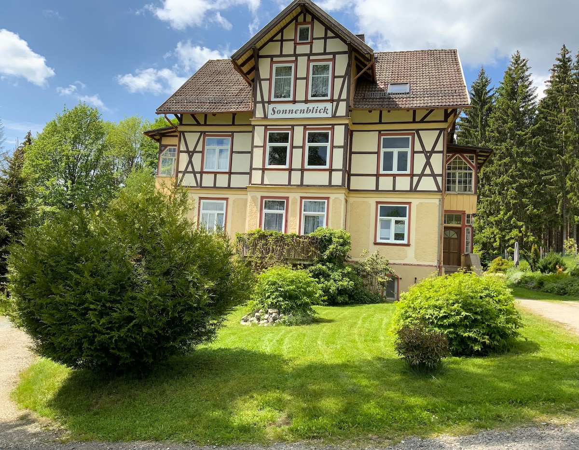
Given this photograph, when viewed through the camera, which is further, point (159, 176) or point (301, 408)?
point (159, 176)

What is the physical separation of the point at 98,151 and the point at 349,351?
112ft

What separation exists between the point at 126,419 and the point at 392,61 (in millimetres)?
21237

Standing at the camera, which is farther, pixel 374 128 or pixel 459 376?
pixel 374 128

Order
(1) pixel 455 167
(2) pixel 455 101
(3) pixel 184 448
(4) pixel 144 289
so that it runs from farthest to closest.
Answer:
(1) pixel 455 167, (2) pixel 455 101, (4) pixel 144 289, (3) pixel 184 448

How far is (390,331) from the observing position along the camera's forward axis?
27.7 feet

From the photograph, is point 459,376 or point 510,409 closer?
point 510,409

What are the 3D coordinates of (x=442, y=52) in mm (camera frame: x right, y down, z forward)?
(7895, -8905, 22422)

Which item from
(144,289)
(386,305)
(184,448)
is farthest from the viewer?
(386,305)

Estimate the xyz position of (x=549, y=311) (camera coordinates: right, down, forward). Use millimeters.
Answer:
(7868, 2615, 13133)

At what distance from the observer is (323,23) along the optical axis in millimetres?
19453

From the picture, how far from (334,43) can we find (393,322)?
14.7 metres

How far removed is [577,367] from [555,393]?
1434mm

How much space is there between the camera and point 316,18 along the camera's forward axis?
19.5 metres

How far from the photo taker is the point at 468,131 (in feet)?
140

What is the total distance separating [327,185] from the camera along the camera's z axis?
19078 millimetres

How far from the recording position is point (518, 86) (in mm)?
35781

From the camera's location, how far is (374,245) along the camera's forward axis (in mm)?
19516

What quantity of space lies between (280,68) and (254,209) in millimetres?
6667

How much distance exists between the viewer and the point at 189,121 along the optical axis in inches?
878

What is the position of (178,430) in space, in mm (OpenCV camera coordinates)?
(-1430, 2644, 5578)

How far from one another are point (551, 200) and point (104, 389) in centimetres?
3647

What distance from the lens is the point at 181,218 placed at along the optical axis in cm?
774
